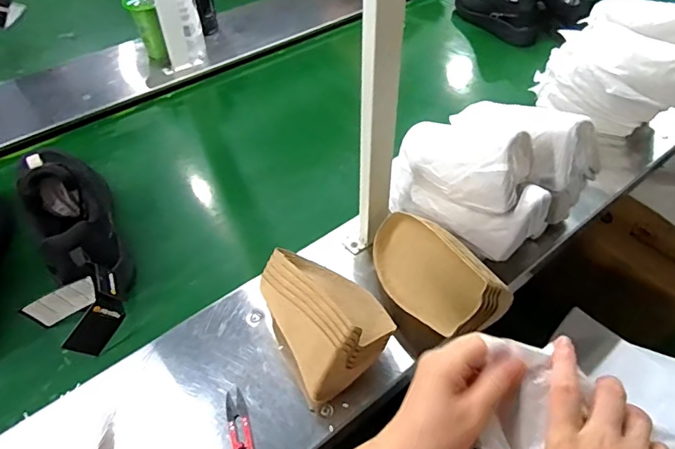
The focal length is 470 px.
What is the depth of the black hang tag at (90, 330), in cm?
61.2
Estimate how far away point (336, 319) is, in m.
0.517
